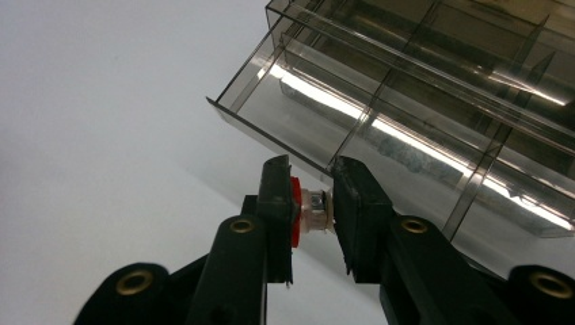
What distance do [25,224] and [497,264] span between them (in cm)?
38.9

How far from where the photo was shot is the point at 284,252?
0.075m

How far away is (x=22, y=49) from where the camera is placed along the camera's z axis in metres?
0.321

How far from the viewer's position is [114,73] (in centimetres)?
30.0

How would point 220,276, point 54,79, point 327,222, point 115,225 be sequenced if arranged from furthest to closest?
1. point 54,79
2. point 115,225
3. point 327,222
4. point 220,276

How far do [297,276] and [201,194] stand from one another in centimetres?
10.5

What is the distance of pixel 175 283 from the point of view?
0.063 metres

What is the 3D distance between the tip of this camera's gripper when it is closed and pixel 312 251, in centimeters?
13.4

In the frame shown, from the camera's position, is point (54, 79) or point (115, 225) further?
point (54, 79)

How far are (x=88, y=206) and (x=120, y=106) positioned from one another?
0.099 metres

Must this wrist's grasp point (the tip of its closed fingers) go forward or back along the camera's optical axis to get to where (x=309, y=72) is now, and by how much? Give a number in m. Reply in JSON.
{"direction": "forward", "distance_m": 0.092}

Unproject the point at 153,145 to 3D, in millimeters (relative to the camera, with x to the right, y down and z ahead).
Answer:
(-122, -15, 271)

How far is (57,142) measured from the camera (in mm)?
281

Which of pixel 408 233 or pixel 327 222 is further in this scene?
pixel 327 222

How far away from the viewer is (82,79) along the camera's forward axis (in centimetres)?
30.1

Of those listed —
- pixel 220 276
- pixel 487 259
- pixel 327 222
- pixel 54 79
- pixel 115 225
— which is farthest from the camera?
pixel 54 79

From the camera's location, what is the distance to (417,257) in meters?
0.060

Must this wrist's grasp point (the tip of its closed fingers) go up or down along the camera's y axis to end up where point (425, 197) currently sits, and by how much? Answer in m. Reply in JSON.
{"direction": "down", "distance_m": 0.021}

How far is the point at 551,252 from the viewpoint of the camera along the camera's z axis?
214 millimetres

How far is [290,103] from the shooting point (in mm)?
270

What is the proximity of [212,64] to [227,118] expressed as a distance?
0.139m

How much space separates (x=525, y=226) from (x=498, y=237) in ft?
0.069

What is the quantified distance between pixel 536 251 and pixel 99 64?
42.4cm

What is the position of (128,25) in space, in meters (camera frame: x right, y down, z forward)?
(-0.173, -0.149, 0.318)

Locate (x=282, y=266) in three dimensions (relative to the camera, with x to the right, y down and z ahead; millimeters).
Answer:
(-1, 27, 76)

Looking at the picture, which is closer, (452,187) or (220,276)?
(220,276)

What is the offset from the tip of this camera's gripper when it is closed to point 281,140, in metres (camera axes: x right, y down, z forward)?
(-0.014, -0.026, 0.148)
